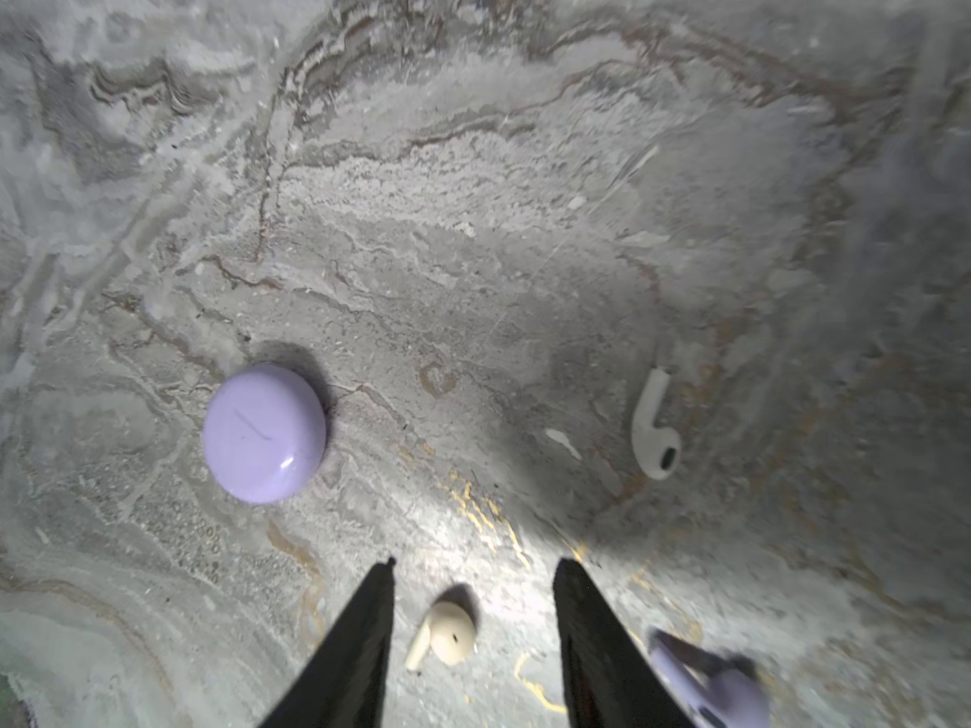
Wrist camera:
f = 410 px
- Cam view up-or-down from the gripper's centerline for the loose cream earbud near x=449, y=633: down
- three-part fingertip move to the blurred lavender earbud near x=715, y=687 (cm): right: 7.3, then down: 5.1, then forward: 0.4
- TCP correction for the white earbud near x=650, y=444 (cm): right: 5.5, then up: 0.7
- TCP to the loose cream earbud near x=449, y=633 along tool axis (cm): 2.1
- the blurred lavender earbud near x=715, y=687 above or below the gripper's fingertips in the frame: below
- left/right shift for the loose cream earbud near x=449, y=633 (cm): left: 0.7
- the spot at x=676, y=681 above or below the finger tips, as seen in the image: below
